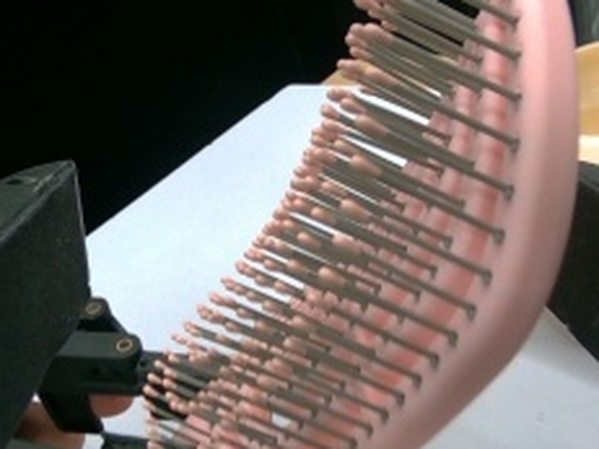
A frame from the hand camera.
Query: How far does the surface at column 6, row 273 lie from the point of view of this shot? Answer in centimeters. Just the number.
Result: 7.2
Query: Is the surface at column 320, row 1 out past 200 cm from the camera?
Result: nope
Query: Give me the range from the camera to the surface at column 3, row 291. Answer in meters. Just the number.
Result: 0.071
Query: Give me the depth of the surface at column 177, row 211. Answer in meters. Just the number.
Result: 0.487
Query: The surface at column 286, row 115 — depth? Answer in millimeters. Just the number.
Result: 561
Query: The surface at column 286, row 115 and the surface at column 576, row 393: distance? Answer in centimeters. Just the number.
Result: 38.9
